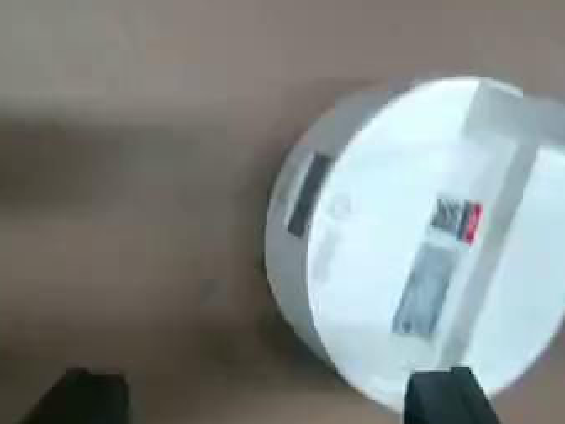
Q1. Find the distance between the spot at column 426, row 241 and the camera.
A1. 0.217 m

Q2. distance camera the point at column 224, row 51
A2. 0.215 m

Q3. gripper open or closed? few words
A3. Open, fingers apart

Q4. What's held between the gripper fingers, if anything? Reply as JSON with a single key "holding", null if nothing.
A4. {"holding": null}

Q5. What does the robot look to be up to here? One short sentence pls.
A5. It seems to be moving over or towards an object on a brown surface, possibly to pick it up.

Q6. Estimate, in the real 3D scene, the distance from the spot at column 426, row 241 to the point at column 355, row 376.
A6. 0.050 m

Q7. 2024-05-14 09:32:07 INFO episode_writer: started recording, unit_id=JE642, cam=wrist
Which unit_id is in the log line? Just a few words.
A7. JE642

